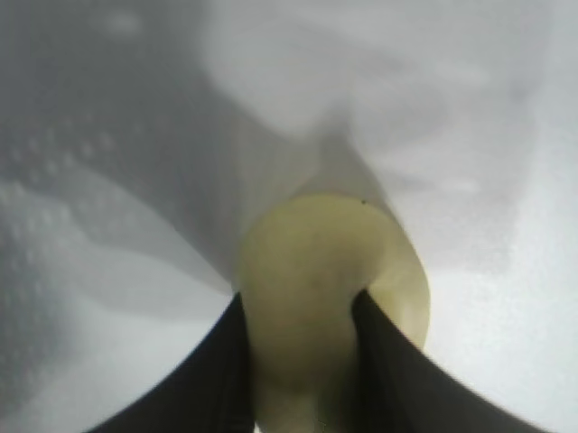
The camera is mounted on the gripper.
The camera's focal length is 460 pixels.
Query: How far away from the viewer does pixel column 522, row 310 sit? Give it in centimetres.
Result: roughly 14.5 cm
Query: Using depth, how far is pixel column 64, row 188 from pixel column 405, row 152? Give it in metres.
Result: roughly 0.102 m
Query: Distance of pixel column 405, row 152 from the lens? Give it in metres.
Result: roughly 0.131 m
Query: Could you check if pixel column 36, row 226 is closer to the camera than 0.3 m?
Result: yep
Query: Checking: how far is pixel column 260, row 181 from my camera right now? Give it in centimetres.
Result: roughly 13.7 cm
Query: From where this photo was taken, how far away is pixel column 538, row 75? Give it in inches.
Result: roughly 4.8 in
